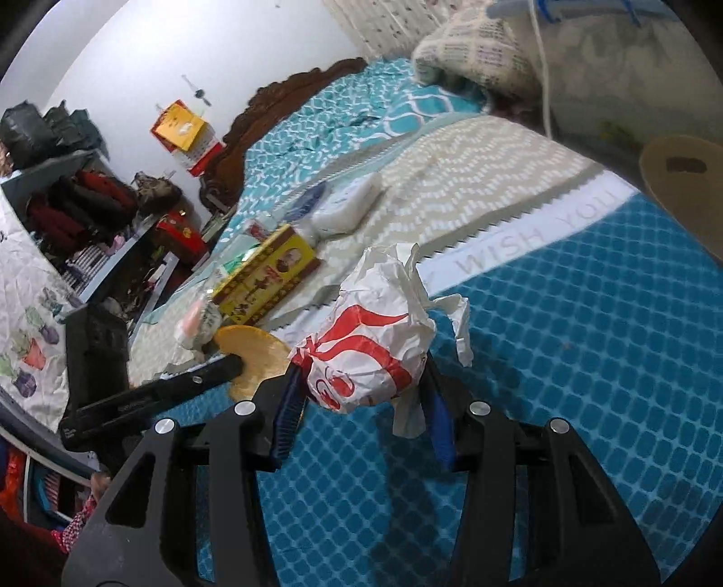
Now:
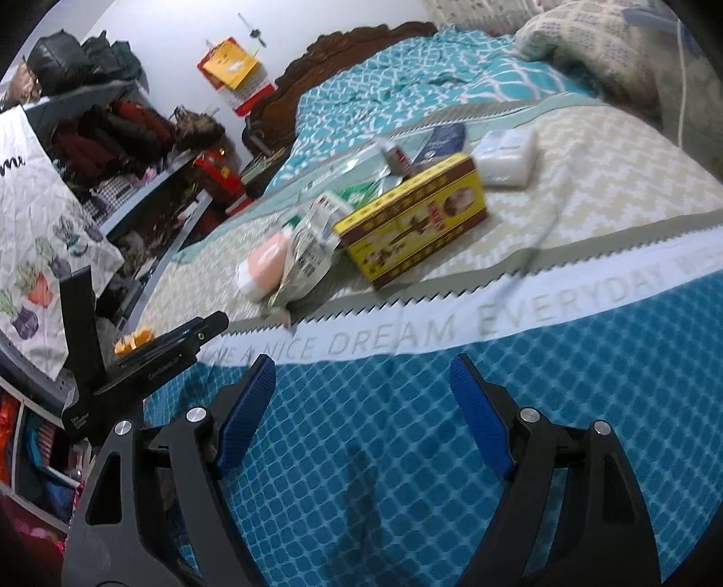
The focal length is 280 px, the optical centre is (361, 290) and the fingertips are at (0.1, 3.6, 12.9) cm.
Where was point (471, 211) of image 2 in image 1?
[302, 264]
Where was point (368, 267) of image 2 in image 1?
[235, 317]
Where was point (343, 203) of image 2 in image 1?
[225, 273]
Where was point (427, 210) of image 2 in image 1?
[265, 272]
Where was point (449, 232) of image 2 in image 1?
[288, 283]
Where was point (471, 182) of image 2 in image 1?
[296, 243]
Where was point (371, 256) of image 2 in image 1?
[234, 310]
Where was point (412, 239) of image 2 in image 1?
[259, 294]
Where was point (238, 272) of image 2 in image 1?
[178, 328]
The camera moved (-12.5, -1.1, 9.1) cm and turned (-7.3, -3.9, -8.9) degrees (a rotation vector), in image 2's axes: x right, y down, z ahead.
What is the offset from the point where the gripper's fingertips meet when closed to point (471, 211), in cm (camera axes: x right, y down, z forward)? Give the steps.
Match in image 1: (302, 264)
Lens distortion: too large to triangulate
Depth ≈ 20.6 cm
Right of the camera ≈ 8.9 cm
Down from the camera ≈ -6.4 cm
From the fingertips = (right, down, depth) - fingertips = (8.9, -6.4, 20.6) - (0.1, 3.6, 12.9) = (8.8, -10.0, 7.7) cm
Between the fingers? no
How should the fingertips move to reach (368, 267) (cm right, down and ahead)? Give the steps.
Match in image 1: (235, 317)
Lens distortion: too large to triangulate
Depth ≈ 20.8 cm
Right of the camera = (x - centre x) × depth / focal length = (368 - 361) × 20.8 / 280 = 0.5 cm
Down from the camera = (y - centre y) × depth / focal length = (267 - 290) × 20.8 / 280 = -1.7 cm
From the fingertips = (right, down, depth) - fingertips = (0.5, -1.7, 20.8) - (0.1, 3.6, 12.9) = (0.4, -5.3, 7.9) cm
Between the fingers? no
